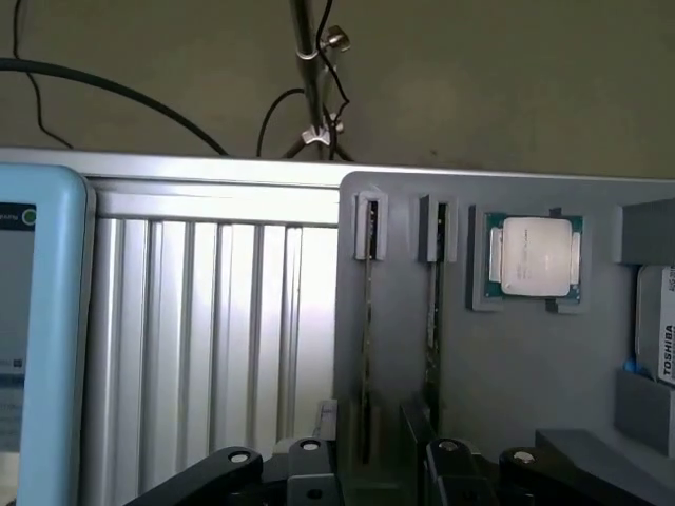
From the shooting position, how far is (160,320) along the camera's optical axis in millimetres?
239

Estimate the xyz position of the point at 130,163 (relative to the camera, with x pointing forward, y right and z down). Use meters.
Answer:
(0.237, -0.119, -0.054)

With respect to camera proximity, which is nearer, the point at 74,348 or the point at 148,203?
the point at 74,348

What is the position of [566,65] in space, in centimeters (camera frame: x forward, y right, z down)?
(110.8, 62.1, -51.8)

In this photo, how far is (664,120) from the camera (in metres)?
1.109

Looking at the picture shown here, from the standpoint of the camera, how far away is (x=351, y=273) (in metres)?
0.234

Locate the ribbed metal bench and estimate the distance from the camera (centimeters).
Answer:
[212, 317], 24.0 centimeters

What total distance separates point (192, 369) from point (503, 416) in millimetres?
181

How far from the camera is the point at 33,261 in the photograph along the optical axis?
0.679ft

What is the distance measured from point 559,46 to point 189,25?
990 millimetres

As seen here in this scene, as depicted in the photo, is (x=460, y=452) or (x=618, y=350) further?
(x=618, y=350)

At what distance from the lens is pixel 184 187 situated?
240 millimetres

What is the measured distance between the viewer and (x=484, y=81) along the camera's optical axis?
43.36 inches

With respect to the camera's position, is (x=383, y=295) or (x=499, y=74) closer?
(x=383, y=295)

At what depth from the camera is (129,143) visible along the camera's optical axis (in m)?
1.075

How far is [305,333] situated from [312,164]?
0.321 ft

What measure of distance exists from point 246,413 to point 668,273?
23.8 cm

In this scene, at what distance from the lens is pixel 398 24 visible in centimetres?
109.7
